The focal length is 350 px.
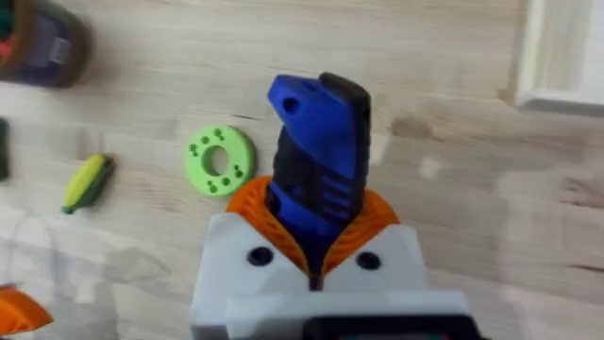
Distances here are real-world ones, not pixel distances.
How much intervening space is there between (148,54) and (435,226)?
0.427m

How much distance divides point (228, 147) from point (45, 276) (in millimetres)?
353

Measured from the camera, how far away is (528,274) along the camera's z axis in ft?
1.155

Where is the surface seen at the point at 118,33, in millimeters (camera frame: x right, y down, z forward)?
(-262, -183, 482)

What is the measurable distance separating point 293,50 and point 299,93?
296 millimetres

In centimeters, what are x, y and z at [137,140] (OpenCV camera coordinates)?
(-23.0, -3.3, 47.1)

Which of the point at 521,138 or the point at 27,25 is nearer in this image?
the point at 521,138

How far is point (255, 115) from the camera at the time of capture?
43.0cm

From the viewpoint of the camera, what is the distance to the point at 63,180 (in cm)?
50.0

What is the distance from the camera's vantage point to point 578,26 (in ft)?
1.005

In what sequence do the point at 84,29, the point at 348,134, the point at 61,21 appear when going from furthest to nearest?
the point at 84,29 → the point at 61,21 → the point at 348,134

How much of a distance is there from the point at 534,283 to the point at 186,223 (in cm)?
40.3

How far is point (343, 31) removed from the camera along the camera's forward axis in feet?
1.334

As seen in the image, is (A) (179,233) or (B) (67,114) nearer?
(A) (179,233)

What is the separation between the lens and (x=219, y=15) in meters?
0.446

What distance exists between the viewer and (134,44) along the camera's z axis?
0.476 metres

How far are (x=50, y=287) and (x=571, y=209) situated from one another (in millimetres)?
671

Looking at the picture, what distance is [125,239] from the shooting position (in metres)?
0.472

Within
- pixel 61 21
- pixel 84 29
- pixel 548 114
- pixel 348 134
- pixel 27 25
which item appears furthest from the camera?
pixel 84 29

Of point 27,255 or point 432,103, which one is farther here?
point 27,255

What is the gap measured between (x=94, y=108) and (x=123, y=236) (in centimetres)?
18.6

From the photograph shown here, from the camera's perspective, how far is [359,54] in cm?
40.2

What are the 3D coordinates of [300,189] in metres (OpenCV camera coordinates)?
(-0.002, 0.011, 0.156)
